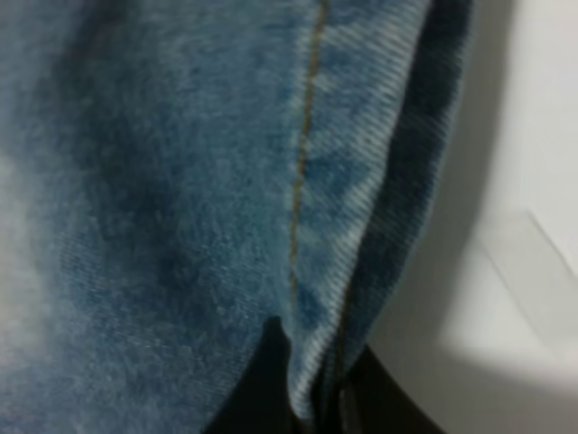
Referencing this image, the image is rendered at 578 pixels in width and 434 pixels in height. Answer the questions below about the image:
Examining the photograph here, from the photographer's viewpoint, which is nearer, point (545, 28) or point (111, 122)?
point (545, 28)

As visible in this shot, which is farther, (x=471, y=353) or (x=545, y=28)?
(x=471, y=353)

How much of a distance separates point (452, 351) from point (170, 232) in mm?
66

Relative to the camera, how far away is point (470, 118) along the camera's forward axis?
0.335 ft

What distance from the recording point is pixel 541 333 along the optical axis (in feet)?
0.37

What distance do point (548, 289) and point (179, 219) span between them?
77mm

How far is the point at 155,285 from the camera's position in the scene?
0.412ft

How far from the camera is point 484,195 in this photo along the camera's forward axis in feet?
0.35

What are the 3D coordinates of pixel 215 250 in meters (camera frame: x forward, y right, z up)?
(0.121, -0.017, -0.007)

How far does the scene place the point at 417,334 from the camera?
0.387 feet

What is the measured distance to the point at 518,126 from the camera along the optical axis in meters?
0.10

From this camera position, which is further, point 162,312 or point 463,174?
point 162,312

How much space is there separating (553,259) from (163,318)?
8.4cm

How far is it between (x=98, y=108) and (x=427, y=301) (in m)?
0.08

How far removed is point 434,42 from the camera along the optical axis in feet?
0.31

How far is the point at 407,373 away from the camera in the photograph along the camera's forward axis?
0.396 feet

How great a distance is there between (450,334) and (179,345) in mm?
61

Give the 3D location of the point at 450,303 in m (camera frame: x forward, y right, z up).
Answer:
(0.115, 0.033, -0.018)

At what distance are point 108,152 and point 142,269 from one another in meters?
0.03

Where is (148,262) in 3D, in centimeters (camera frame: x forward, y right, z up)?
(12.5, -3.2, -1.0)

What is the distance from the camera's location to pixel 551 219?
10.5cm
